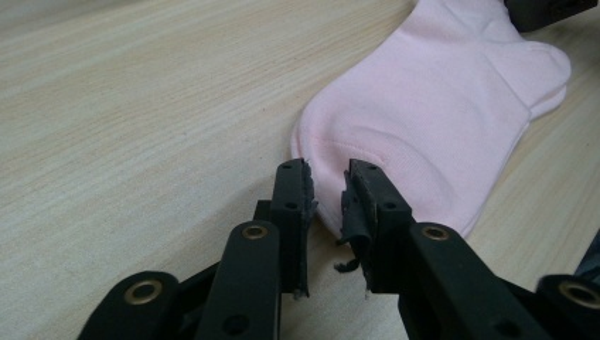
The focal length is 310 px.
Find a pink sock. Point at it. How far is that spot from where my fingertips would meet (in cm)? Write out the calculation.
Where the fingertips would meet: at (326, 190), depth ≈ 11.4 cm
Pink sock: at (430, 109), depth ≈ 14.7 cm
Forward = object depth - fingertip depth = 14.7 - 11.4 = 3.3 cm
Right of the fingertips ≈ 5.3 cm
Down from the fingertips ≈ -3.6 cm
Total distance = sqrt(forward^2 + right^2 + down^2) = sqrt(3.3^2 + 5.3^2 + (-3.6)^2) = 7.2 cm
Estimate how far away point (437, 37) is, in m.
0.172
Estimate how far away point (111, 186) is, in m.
0.107
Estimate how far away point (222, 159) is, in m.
0.120
